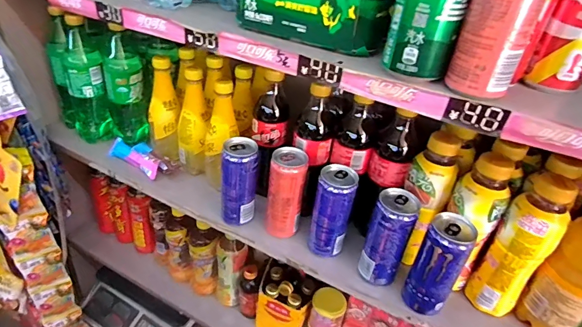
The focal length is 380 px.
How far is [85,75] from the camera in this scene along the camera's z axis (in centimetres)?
70.3

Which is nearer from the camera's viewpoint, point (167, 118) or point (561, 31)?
point (561, 31)

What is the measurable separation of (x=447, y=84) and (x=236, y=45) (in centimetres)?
24.6

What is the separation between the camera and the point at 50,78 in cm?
76.9

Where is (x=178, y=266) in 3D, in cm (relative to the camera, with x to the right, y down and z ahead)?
(-26.5, 24.2, 89.0)

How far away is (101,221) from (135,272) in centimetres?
17.3

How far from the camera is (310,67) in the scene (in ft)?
1.428

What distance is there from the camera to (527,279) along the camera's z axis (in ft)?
1.678

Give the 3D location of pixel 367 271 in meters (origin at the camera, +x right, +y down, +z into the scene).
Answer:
(0.112, 0.160, 0.574)

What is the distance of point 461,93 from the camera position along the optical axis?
377 millimetres

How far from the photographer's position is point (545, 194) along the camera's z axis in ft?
1.500

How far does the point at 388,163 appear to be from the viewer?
566mm

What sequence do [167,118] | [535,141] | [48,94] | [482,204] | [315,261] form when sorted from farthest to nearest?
[48,94] > [167,118] > [315,261] > [482,204] > [535,141]

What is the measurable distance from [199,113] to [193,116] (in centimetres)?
1.3

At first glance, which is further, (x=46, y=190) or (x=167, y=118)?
(x=46, y=190)

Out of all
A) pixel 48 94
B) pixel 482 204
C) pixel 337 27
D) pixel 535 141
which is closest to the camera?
pixel 535 141

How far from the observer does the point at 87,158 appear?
2.450 ft

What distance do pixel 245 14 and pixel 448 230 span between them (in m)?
0.368

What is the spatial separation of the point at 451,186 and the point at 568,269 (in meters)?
0.161

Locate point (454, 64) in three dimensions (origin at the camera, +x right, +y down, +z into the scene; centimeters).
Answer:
(15.8, -9.6, 37.9)

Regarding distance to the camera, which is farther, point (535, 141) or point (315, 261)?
point (315, 261)

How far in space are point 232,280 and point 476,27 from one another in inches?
26.13

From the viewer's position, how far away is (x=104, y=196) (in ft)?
3.053
